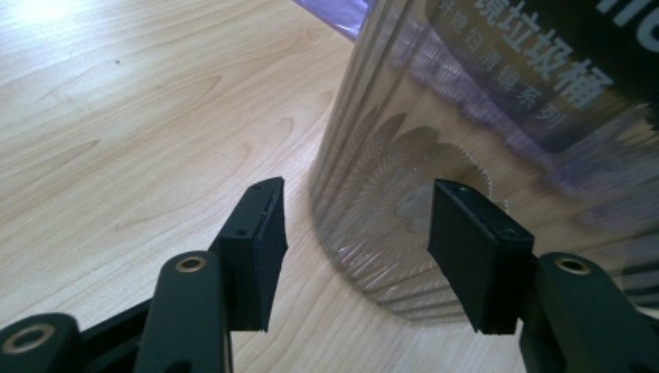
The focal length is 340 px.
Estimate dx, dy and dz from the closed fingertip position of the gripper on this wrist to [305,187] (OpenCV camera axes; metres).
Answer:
(-0.027, -0.007, 0.126)

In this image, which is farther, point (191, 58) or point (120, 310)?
point (191, 58)

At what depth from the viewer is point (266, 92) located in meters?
0.27

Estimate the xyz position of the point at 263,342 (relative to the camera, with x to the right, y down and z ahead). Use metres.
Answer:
(-0.037, 0.087, 0.187)

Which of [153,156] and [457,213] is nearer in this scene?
[457,213]

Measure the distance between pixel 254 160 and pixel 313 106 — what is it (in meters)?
0.07

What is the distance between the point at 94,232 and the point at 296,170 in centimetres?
12.8

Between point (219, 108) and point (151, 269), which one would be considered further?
point (219, 108)

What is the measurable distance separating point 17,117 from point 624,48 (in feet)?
0.95

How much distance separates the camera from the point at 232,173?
229 mm

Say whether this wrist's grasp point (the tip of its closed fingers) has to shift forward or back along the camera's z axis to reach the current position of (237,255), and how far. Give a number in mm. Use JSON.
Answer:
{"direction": "back", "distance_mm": 42}

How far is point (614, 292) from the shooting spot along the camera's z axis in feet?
0.19

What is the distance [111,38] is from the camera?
0.25m

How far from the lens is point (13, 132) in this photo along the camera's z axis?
0.20m

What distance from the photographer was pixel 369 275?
7.94 inches

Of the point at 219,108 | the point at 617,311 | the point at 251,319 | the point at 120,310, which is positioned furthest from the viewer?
the point at 219,108

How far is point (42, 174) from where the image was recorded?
19.5 cm

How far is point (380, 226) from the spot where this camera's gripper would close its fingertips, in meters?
0.06

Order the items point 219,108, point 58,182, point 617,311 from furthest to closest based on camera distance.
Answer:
1. point 219,108
2. point 58,182
3. point 617,311

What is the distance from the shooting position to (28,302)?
16.6cm

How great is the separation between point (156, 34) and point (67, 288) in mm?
197

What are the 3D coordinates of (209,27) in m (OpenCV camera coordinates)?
(-0.103, -0.136, 0.286)

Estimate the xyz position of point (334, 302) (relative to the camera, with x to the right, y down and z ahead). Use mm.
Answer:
(3, 71, 208)

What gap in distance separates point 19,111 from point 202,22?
5.84 inches

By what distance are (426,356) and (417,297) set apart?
0.05m

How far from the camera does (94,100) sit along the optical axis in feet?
0.74

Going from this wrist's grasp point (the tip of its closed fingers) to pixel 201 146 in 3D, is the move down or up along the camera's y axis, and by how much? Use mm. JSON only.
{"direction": "up", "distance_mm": 35}
